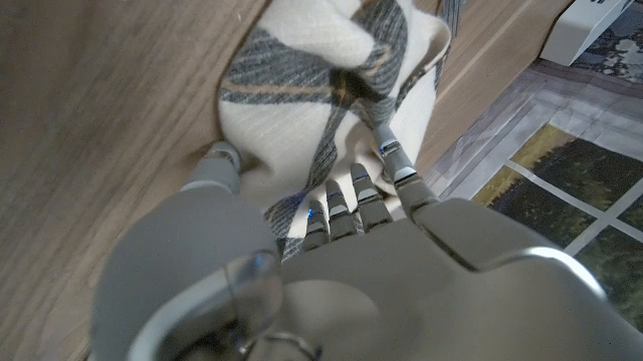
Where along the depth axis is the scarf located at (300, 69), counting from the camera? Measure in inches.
About 4.5 in from the camera.
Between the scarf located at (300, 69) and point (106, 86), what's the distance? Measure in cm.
~8.4 cm
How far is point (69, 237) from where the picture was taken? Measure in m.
The depth is 0.118 m.
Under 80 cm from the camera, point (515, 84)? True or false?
true
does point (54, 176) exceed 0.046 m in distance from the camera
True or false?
true
